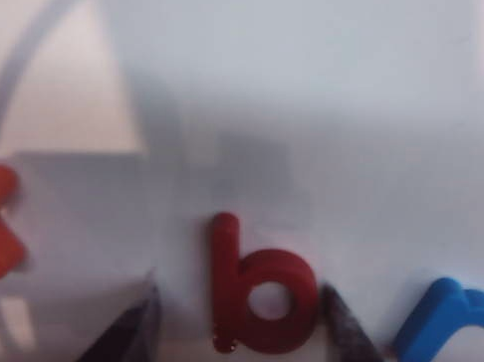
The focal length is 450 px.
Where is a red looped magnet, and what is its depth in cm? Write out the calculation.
Location: (234, 276)
Opposite edges: (212, 283), (316, 283)
Size in pixels = 316 − 212 = 104 px
True size ≈ 2.2 cm
Distance = focal length × true size / size in pixels = 450 × 2.2 / 104 = 9.5 cm
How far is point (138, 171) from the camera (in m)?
0.09
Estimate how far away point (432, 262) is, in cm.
9.9
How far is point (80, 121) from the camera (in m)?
0.09
